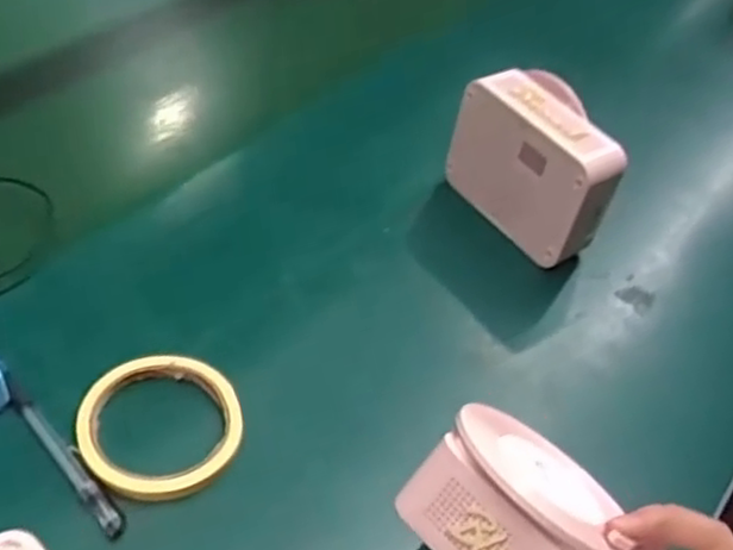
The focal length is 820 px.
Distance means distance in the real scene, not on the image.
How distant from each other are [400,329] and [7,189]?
30.6 centimetres

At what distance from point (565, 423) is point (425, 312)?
0.125 metres

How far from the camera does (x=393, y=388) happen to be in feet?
1.813

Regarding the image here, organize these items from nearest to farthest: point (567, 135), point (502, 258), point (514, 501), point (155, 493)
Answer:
1. point (514, 501)
2. point (155, 493)
3. point (567, 135)
4. point (502, 258)

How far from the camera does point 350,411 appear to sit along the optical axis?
544 mm

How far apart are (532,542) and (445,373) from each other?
227 mm

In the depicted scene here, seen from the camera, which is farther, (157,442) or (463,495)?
(157,442)

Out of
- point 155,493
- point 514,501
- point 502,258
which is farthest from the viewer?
point 502,258

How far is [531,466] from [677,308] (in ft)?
2.043

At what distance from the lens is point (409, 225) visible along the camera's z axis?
63.0 centimetres

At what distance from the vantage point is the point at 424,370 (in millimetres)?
555

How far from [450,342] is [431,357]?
0.017 metres

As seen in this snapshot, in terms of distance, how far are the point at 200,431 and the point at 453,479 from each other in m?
0.190

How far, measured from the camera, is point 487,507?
344 millimetres

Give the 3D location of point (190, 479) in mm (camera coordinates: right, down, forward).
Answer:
(-99, 115, 456)

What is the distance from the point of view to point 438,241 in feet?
2.127

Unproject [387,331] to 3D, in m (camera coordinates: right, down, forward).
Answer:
(0.014, 0.039, 0.558)

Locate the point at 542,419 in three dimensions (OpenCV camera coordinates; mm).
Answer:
(122, 101, 564)

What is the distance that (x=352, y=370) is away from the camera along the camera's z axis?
552 millimetres

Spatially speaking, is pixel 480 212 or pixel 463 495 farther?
pixel 480 212

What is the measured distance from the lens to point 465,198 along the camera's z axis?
2.139 ft

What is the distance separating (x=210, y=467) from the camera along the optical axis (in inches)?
18.15
